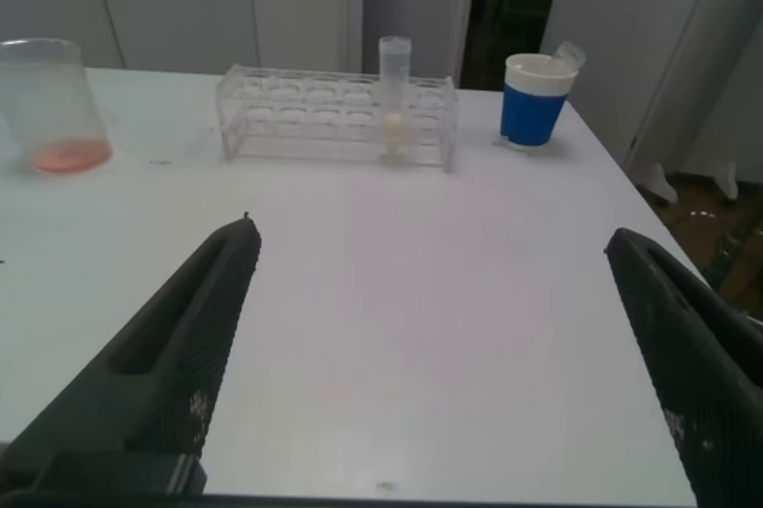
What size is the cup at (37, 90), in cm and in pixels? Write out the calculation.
Real span: about 12.1 cm
Edge pixels: (22, 40), (63, 172)
Span in pixels = sqrt((63 - 22)^2 + (172 - 40)^2) = 138 px
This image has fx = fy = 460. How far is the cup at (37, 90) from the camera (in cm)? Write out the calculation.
Distance from the camera = focal length * real span / span in pixels = 460 * 12.1 / 138 = 40.3 cm
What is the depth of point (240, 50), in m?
1.327
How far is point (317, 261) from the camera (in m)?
0.367
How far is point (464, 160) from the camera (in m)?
0.510
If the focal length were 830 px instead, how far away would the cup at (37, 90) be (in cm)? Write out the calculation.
Distance from the camera = focal length * real span / span in pixels = 830 * 12.1 / 138 = 72.8 cm
